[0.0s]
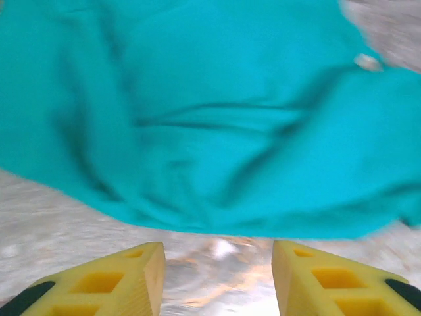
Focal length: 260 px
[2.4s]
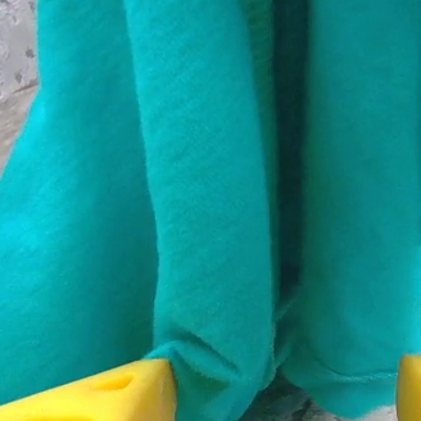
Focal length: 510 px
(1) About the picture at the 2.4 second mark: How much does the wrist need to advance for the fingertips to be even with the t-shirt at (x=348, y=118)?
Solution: Around 13 millimetres.
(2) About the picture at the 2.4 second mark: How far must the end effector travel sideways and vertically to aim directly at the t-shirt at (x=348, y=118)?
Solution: Right by 11 millimetres; up by 47 millimetres.
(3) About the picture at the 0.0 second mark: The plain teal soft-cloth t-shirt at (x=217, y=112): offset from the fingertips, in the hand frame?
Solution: Right by 0 millimetres; up by 5 millimetres; forward by 173 millimetres.
